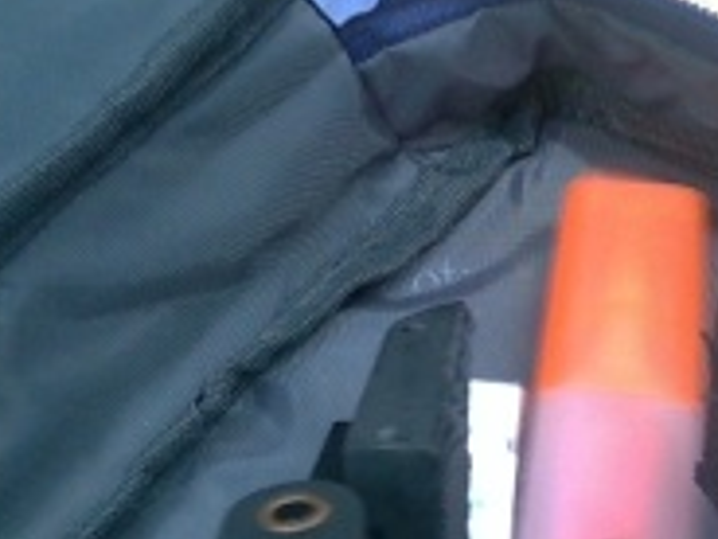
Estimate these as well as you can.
**Give the depth of the spot at pixel (634, 60) relative to the camera. In inches, please.**
5.5 inches

**What's the distance to the spot at pixel (44, 48) from the camera position? In inches, please.**
6.0 inches

**Do you have the orange highlighter in sight?**
yes

